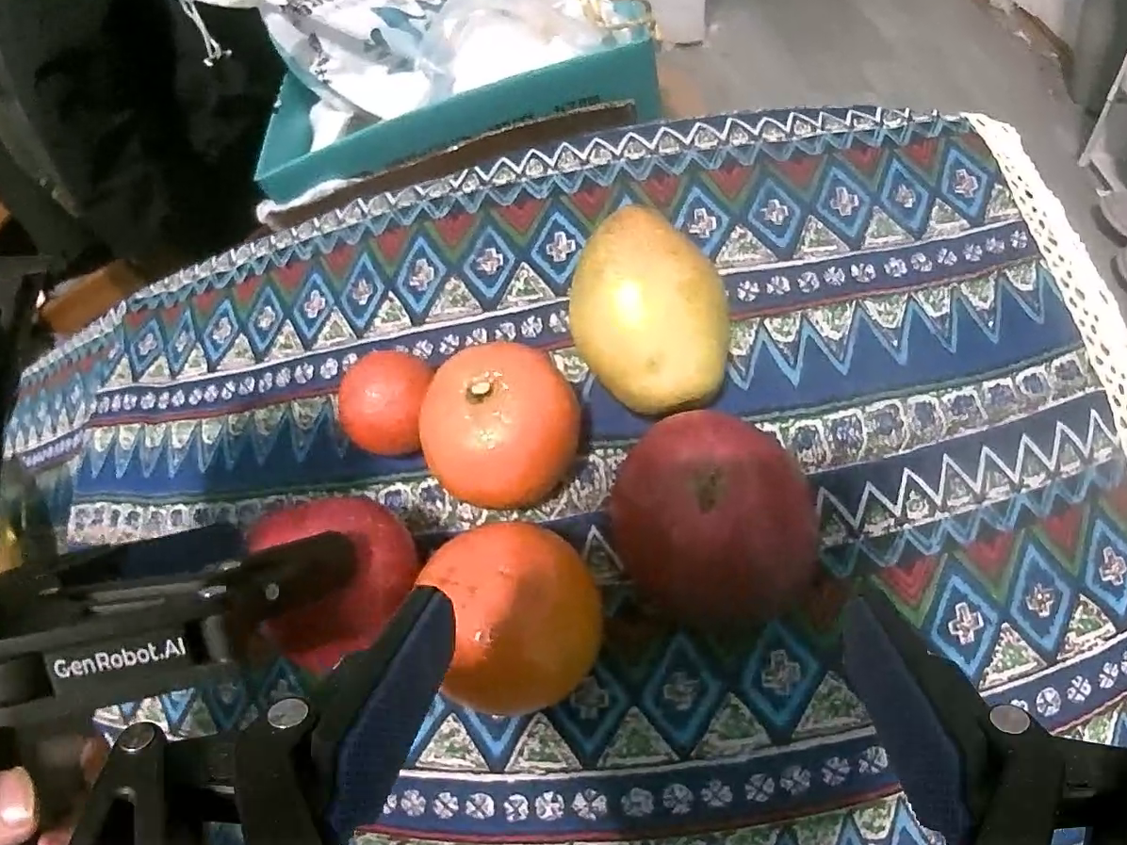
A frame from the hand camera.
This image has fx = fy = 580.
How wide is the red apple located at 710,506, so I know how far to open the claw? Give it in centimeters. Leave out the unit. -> 6.5
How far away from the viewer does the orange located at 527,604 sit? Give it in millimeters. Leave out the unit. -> 166
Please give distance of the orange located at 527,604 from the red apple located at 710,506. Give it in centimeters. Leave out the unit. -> 6.2
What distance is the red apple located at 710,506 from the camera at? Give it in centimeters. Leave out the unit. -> 17.0
